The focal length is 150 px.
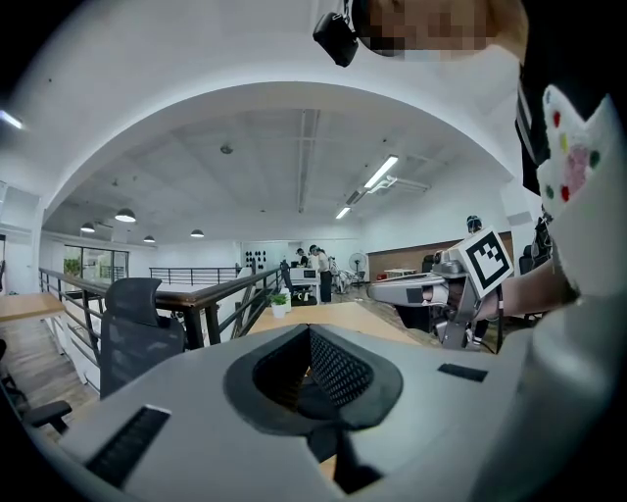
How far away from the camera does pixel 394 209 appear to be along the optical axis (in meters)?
4.588

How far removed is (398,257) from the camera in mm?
4658

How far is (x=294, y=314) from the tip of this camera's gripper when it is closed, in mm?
1065

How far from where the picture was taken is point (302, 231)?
5.937 meters

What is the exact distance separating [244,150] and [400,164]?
11.809 ft

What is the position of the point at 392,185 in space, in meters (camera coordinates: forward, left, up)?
(3.178, -1.955, 1.615)

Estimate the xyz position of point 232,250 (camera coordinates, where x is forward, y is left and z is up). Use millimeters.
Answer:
(5580, 3235, 51)

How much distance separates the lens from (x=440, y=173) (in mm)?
2607

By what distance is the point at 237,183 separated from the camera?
410.1 centimetres

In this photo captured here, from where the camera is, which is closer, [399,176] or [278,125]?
[278,125]

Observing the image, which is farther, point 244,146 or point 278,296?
point 244,146

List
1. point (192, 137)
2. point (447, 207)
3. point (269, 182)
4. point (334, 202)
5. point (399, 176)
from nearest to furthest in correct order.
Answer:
point (192, 137), point (447, 207), point (399, 176), point (269, 182), point (334, 202)

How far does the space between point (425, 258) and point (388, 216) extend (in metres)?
2.176

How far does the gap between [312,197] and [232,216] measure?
3.324 m

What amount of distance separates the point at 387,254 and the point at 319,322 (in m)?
5.164

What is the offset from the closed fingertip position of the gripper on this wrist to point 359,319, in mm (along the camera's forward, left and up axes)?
(802, -304, -397)

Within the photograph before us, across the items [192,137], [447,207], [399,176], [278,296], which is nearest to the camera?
[278,296]

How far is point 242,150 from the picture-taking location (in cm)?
280.1

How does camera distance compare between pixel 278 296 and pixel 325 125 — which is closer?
pixel 278 296

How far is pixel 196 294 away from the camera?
1.744 ft

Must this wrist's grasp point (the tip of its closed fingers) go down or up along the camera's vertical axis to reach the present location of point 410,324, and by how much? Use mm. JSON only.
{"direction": "down", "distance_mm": 65}

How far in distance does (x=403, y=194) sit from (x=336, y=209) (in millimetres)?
2744

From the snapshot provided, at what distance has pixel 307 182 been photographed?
4.050 m

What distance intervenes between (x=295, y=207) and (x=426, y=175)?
4701mm

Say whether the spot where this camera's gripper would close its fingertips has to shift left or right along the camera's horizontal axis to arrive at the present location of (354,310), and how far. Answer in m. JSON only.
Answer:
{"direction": "right", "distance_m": 0.323}

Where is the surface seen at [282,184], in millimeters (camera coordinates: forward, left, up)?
(4438, 949, 2145)

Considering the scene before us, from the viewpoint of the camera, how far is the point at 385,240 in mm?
5237
